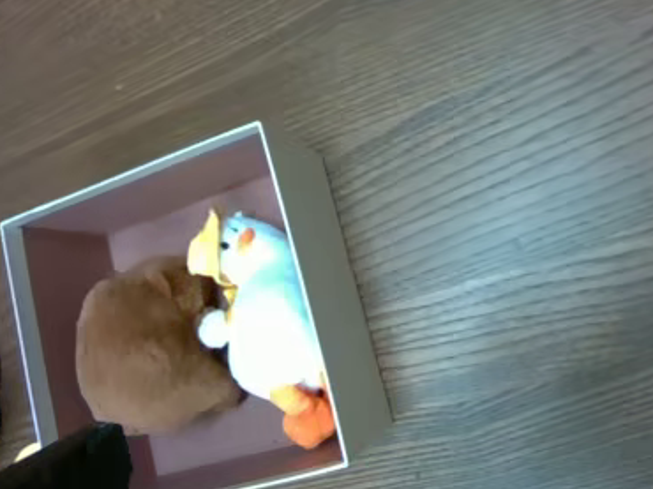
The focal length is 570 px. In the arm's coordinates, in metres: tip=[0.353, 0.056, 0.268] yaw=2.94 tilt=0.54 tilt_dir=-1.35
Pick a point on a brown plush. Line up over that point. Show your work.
Brown plush: at (156, 380)
Spot straight below the gripper: (498, 328)
Gap right in the image ≈ -0.201 m
Gap up in the image ≈ -0.032 m
Image right, in the arm's axes = (cos(yaw), sin(yaw)) = (cos(2.94), sin(2.94)) = (-0.980, 0.200)
Image up, in the arm's axes = (-sin(yaw), cos(yaw)) = (-0.200, -0.980)
Move = gap right * image right + gap up * image up = -0.201 * (-0.980, 0.200) + (-0.032) * (-0.200, -0.980) = (0.203, -0.009) m
New position = tip + move = (0.353, 0.056) + (0.203, -0.009) = (0.556, 0.047) m
Distance to move = sqrt(0.203^2 + (-0.009)^2) = 0.203 m
Lined up before moving (within 0.02 m)? 0.203 >= 0.02, so no
